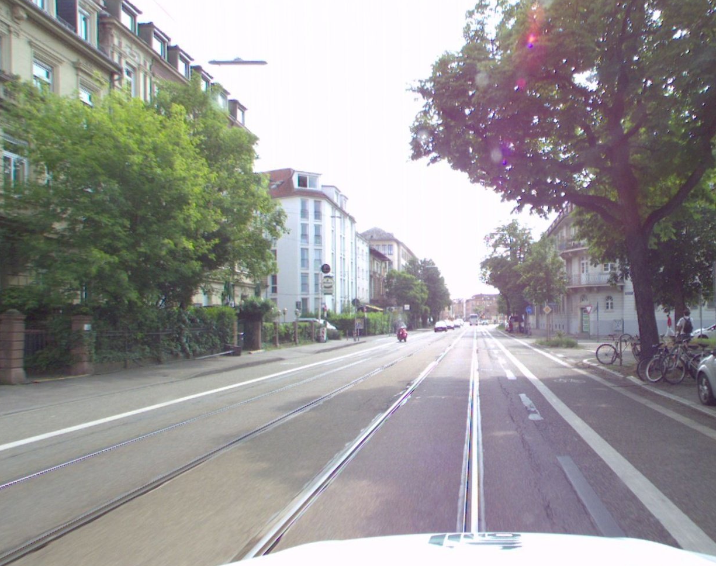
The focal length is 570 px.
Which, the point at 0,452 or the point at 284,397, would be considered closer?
the point at 0,452

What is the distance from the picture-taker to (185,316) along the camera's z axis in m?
23.6

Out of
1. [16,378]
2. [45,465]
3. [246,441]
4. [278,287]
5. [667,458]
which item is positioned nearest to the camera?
[667,458]

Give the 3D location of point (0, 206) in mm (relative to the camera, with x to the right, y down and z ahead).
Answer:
(-10032, -2103, 18973)

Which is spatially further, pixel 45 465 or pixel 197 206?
pixel 197 206

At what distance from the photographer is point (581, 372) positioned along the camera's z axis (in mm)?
15938

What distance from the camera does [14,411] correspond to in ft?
38.7

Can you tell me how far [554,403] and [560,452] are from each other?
4038mm

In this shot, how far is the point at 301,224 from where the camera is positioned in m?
65.4

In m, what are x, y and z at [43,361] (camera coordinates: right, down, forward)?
(-8.61, 2.26, 17.98)

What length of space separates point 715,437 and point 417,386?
24.1 feet

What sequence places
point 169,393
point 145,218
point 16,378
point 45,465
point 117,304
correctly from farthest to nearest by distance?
1. point 145,218
2. point 117,304
3. point 16,378
4. point 169,393
5. point 45,465

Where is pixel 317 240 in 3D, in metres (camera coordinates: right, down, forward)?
(-3.96, -4.61, 66.76)

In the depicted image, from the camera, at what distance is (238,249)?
78.8ft

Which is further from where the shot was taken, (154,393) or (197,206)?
(197,206)

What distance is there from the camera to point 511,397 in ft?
35.3

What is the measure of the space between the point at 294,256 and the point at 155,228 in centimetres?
4532

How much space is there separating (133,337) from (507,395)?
44.8ft

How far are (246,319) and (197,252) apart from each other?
8.85 meters

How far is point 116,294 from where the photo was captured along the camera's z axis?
21.6 meters

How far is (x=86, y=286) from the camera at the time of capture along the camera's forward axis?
59.7 feet

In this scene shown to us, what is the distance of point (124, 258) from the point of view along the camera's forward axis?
60.5 ft

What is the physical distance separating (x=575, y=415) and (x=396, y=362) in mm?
13253
